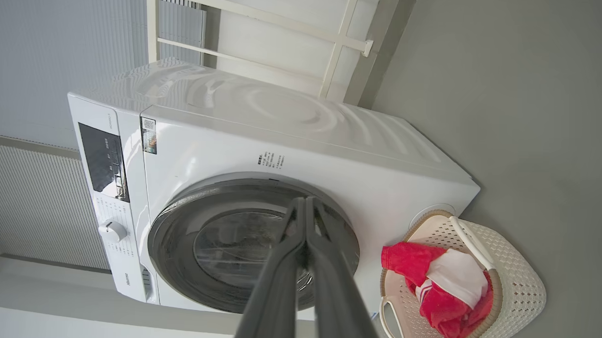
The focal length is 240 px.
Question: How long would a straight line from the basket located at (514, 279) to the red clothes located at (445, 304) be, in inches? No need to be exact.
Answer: roughly 5 in

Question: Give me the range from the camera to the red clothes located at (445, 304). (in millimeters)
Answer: roughly 439 mm

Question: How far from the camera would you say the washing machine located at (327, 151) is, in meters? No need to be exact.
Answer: roughly 0.48 m

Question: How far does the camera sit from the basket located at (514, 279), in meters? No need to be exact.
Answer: roughly 0.35 m

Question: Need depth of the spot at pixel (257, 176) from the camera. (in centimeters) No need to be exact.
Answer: roughly 47 cm

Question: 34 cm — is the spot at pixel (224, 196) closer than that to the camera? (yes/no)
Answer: no

